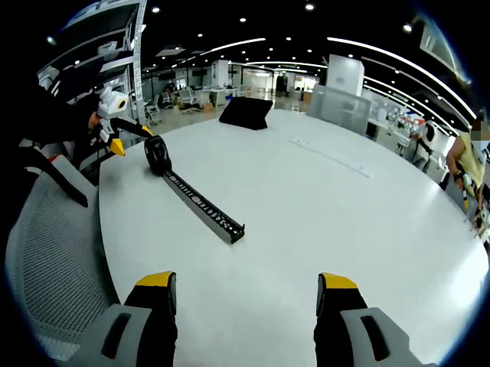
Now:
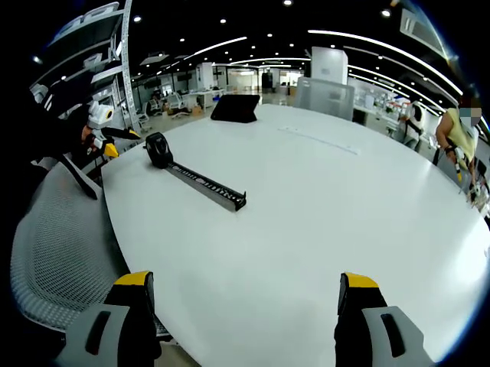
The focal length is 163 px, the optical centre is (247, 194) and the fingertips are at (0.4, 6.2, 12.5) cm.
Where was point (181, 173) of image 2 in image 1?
[178, 187]
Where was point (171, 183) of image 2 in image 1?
[167, 196]
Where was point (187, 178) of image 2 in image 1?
[183, 194]
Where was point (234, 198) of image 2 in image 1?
[231, 229]
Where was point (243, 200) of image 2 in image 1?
[241, 232]
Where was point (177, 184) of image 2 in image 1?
[172, 199]
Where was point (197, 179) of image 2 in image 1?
[193, 197]
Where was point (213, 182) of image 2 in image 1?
[210, 204]
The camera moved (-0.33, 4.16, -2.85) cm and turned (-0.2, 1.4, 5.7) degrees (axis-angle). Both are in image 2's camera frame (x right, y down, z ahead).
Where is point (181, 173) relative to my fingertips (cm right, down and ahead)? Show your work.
Match in image 1: (178, 187)
Lens distortion: small
Corrected for the turn = (178, 187) rotated by (0.2, -1.4, -5.7) degrees = (173, 194)
Disparity in y = 194 − 173 = 21 px
Pixels from centre = 194 − 194 = 0 px
Depth = (focal length × move down − pixels from centre × move ahead) / disparity = (163 × 4.16 − 0 × (-2.85)) / 21 = (678.08 − 0) / 21 = 678.08 / 21 = 32.3 cm
Right of the camera ≈ -13.8 cm
Down from the camera ≈ -4.4 cm
From the fingertips = (right, down, depth) − fingertips = (-13.8, -4.4, 32.3) − (0.4, 6.2, 12.5) = (-14.2, -10.6, 19.8) cm
Would closing now pinch that exact spot? no
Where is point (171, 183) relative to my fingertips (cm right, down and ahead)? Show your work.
Match in image 1: (167, 196)
Lens distortion: too large to triangulate
Estimated depth ≈ 30.9 cm
Right of the camera ≈ -15.5 cm
Down from the camera ≈ -2.3 cm
From the fingertips = (right, down, depth) − fingertips = (-15.5, -2.3, 30.9) − (0.4, 6.2, 12.5) = (-15.9, -8.5, 18.4) cm
Would closing now pinch that exact spot? no
